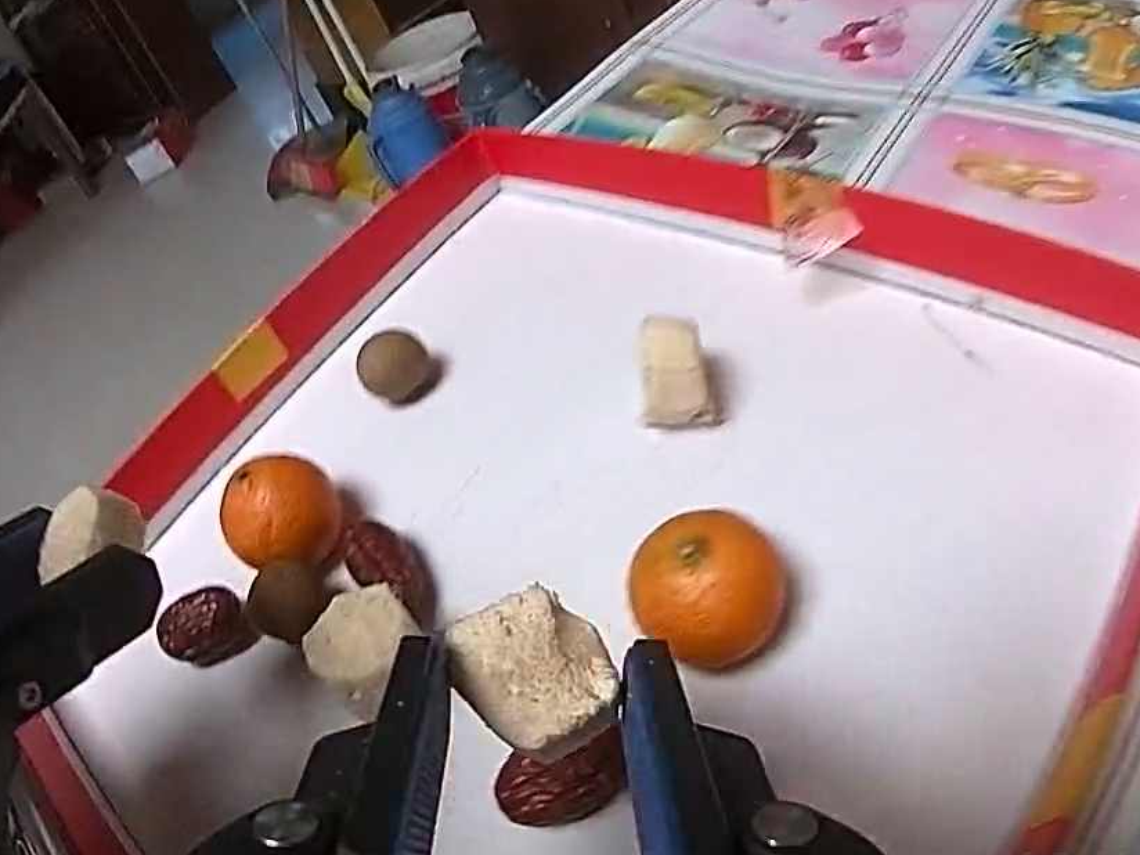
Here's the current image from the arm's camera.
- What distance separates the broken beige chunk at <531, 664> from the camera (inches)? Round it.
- 5 inches.
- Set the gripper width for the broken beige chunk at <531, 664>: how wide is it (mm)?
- 21 millimetres.
